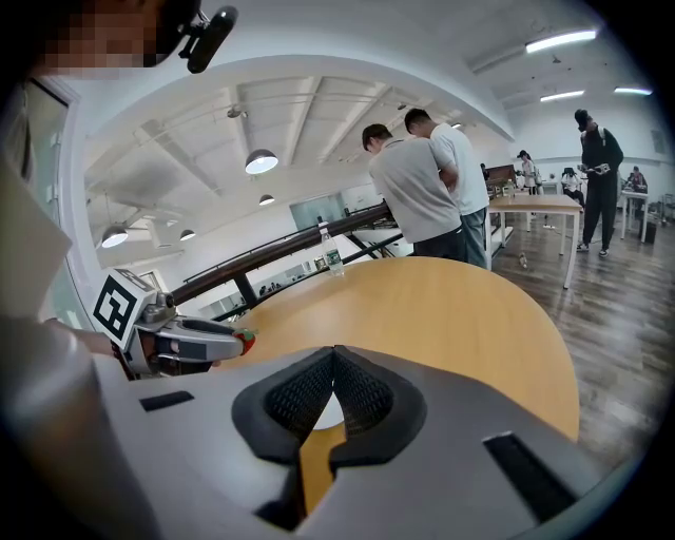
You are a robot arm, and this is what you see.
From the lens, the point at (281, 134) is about 353 centimeters away.
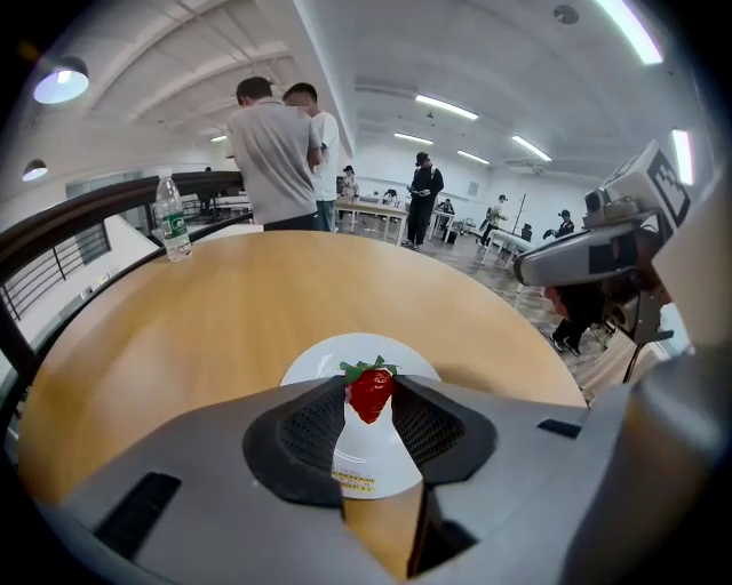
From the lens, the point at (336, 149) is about 100 centimeters away.
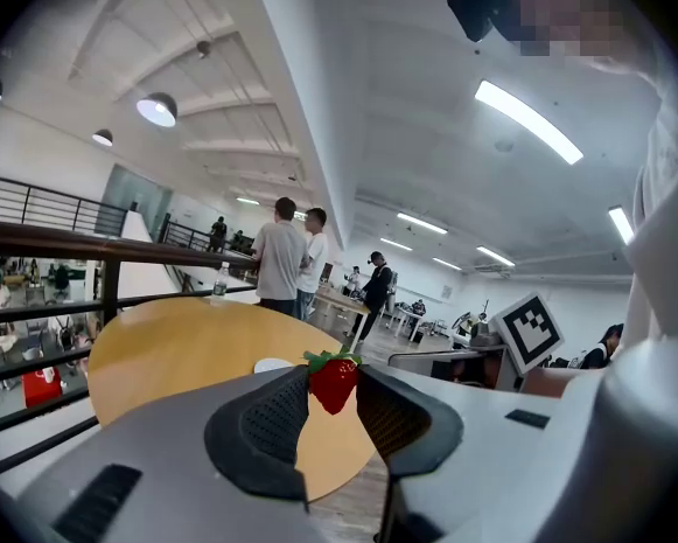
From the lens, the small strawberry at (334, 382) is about 9 centimeters away.
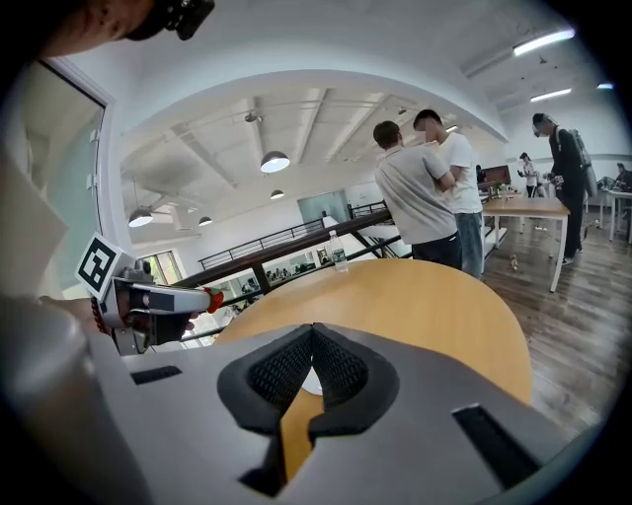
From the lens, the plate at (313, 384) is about 25 centimeters away.
